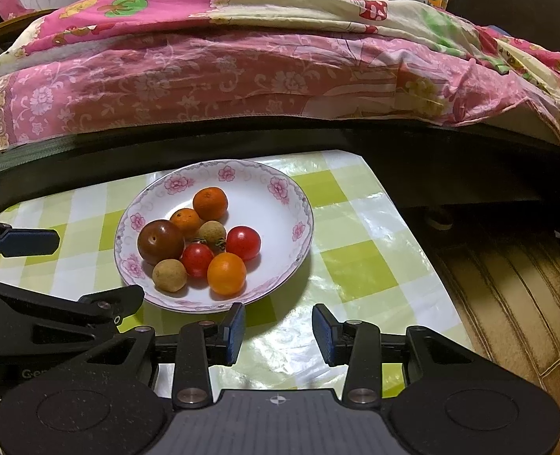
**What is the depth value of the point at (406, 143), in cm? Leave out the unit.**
39.1

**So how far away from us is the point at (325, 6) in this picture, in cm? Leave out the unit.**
31.3

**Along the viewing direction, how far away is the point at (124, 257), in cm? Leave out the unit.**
22.7

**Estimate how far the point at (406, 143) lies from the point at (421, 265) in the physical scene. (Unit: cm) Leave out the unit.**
21.9

